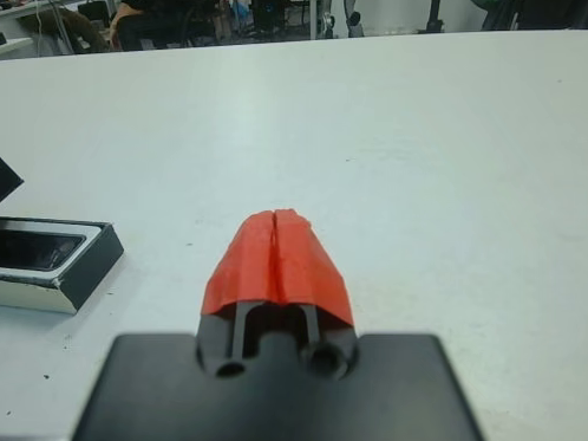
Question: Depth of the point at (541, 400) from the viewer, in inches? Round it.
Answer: Approximately 5 inches.

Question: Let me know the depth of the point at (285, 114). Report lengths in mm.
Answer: Approximately 357 millimetres.

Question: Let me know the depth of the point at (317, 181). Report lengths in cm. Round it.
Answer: Approximately 25 centimetres.

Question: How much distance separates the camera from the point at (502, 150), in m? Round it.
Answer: Approximately 0.26 metres.

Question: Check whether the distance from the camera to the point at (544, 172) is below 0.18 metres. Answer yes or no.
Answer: No.

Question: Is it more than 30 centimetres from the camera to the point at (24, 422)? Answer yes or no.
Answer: No.

